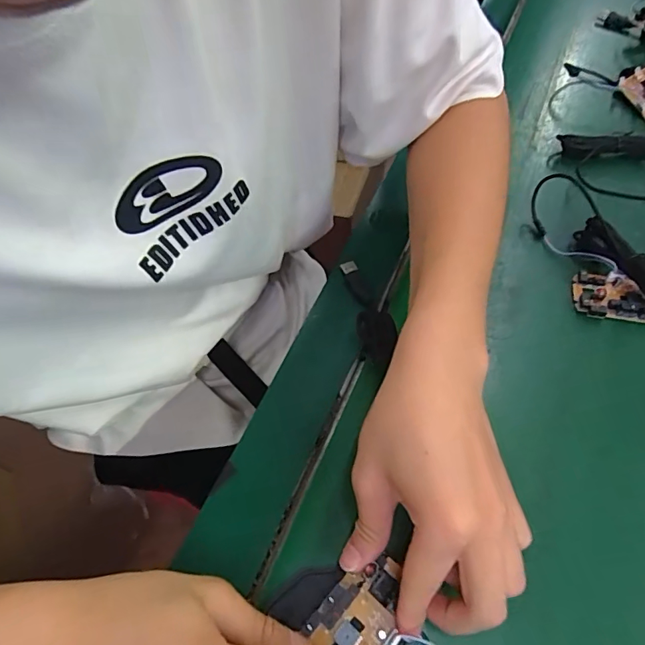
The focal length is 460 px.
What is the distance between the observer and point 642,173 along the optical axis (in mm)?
494

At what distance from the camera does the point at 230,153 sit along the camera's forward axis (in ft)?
0.872

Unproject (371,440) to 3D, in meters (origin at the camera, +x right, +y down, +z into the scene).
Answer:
(0.027, 0.065, 0.243)

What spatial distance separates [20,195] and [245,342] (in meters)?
0.283

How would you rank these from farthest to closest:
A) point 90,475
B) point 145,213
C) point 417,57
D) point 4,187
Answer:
point 90,475, point 417,57, point 145,213, point 4,187

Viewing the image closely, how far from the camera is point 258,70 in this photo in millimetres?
256

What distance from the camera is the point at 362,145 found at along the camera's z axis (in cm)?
35.7

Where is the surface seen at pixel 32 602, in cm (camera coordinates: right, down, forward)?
(-13.2, 12.9, 20.6)

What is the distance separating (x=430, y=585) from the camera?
0.214 m

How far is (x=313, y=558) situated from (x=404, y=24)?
328 mm

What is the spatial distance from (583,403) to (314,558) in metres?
0.264

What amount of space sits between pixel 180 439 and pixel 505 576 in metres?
0.334

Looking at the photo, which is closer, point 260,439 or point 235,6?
point 235,6

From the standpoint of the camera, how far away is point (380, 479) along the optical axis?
0.772 ft

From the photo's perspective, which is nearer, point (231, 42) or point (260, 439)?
point (231, 42)

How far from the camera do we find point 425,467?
0.215 m

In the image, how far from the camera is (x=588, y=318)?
0.367 m

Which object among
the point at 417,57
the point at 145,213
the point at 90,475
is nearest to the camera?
the point at 145,213

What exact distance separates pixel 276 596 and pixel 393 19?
0.347 metres

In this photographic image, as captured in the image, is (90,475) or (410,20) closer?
(410,20)

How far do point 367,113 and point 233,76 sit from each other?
0.107 meters

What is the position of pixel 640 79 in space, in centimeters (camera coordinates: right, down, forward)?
(38.0, -28.7, 55.4)

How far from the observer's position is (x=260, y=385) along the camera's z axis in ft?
1.548
